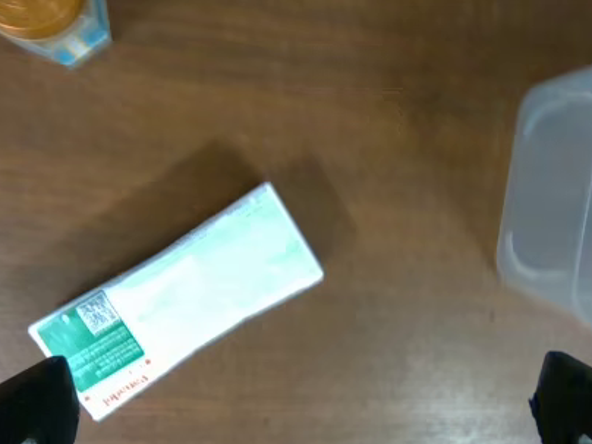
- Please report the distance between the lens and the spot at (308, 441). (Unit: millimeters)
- The spot at (308, 441) sits about 258 mm away.
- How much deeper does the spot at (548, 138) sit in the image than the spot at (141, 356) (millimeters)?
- Close to 47 mm.
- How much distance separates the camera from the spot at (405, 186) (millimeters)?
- Approximately 252 mm.
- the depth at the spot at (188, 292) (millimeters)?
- That's 207 mm.
